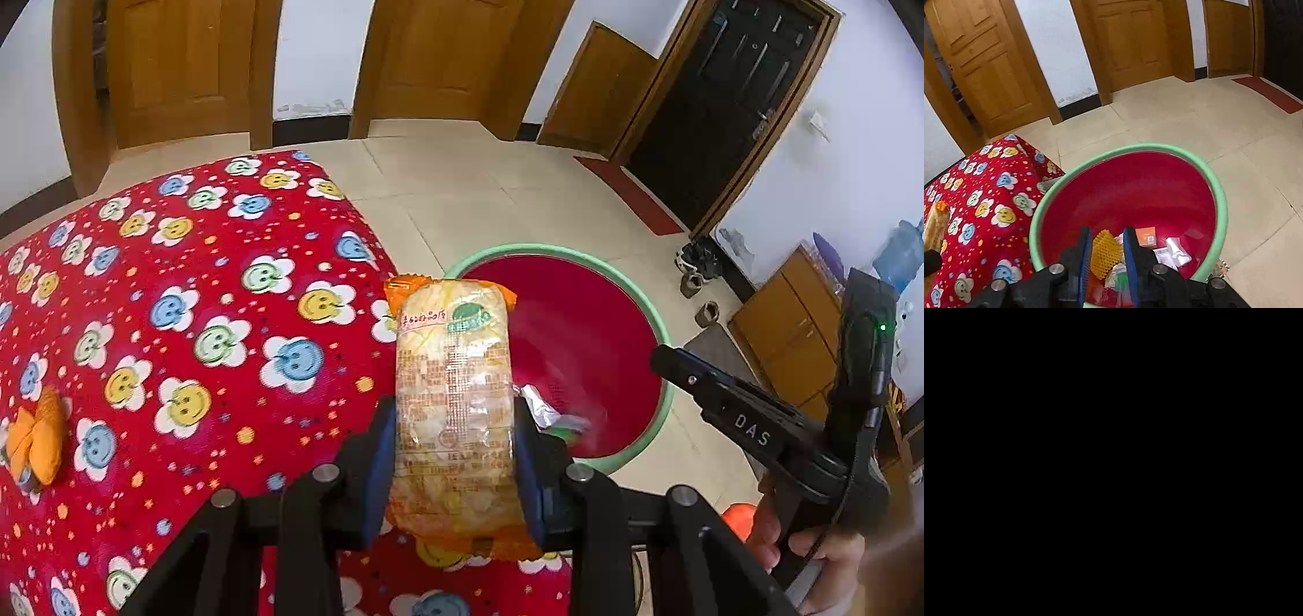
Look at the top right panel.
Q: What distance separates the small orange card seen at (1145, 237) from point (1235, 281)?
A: That's roughly 46.2 centimetres.
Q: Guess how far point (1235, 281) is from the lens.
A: Looks like 47.4 centimetres.
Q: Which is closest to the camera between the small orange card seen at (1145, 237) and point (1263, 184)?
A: Should be the small orange card seen at (1145, 237).
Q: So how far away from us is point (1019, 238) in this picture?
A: Roughly 20.3 centimetres from the viewpoint.
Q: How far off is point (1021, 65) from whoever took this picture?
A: 138.7 centimetres from the camera.
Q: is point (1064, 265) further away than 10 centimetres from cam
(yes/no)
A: No.
